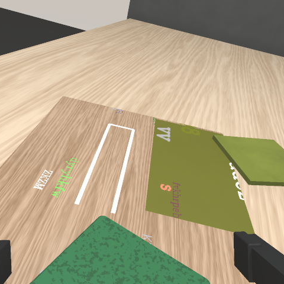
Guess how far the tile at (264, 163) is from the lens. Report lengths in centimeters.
32.9 centimeters.
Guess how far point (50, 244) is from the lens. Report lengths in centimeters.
18.3 centimeters.
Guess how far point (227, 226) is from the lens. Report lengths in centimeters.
23.7 centimeters.
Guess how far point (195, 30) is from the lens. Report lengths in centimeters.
100.9 centimeters.
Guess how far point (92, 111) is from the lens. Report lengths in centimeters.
35.6 centimeters.
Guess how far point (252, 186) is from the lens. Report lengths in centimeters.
29.4 centimeters.
